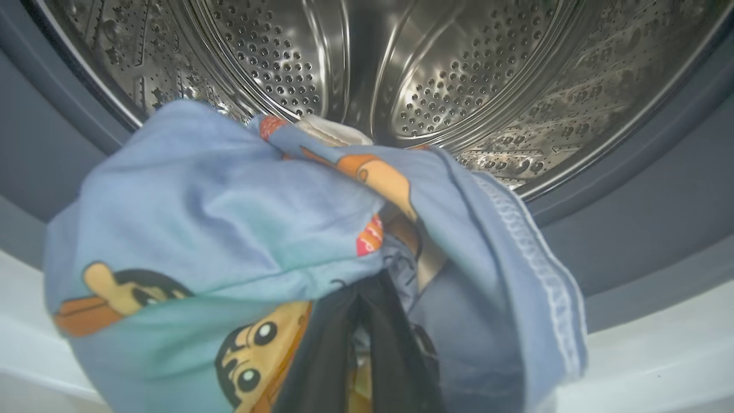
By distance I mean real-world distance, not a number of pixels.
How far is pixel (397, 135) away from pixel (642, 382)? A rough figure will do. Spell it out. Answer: Thirty-five centimetres
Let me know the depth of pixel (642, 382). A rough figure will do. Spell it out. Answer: Thirteen centimetres
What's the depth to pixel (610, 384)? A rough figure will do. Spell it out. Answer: Thirteen centimetres
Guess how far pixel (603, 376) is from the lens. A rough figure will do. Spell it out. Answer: Thirteen centimetres
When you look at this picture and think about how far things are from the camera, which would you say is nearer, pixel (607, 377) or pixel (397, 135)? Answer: Pixel (607, 377)
